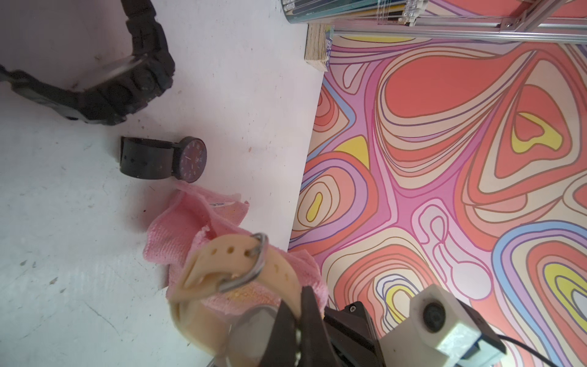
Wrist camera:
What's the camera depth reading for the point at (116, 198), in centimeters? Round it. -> about 15 centimetres
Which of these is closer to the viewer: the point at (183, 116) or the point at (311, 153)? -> the point at (183, 116)
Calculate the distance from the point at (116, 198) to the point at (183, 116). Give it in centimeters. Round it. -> about 8 centimetres
